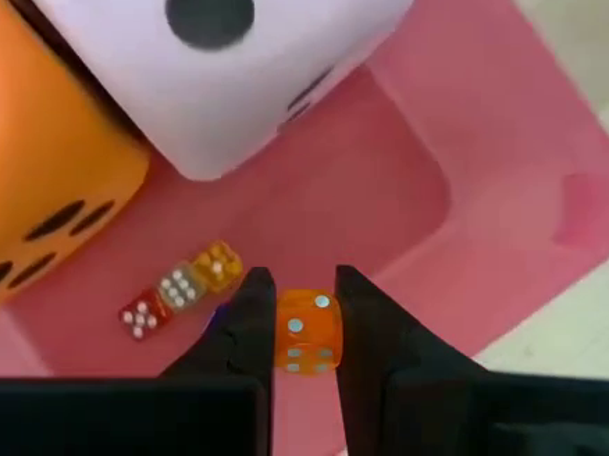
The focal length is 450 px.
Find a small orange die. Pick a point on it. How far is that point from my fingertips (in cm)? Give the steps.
Where the fingertips would meet: at (289, 289), depth ≈ 11.0 cm
Small orange die: at (307, 331), depth ≈ 9.4 cm
Ahead = object depth - fingertip depth = 9.4 - 11.0 = -1.6 cm
Right of the fingertips ≈ 0.3 cm
Down from the fingertips ≈ 0.6 cm
Distance = sqrt(ahead^2 + right^2 + down^2) = sqrt((-1.6)^2 + 0.3^2 + 0.6^2) = 1.7 cm
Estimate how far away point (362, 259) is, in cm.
17.2
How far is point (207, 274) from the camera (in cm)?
16.6
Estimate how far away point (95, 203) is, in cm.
12.3
